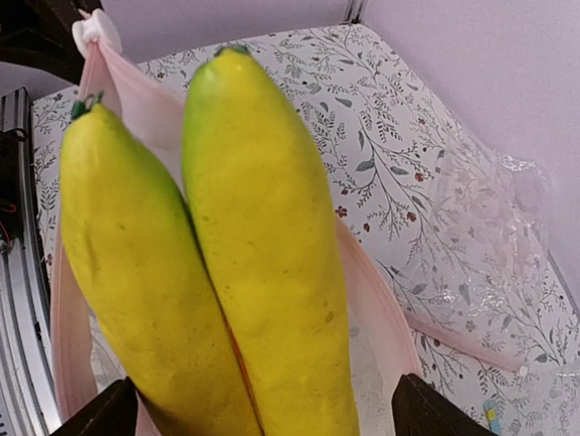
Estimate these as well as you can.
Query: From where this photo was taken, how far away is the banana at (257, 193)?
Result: ~2.7 inches
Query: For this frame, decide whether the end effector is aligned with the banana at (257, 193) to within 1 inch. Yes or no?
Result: No
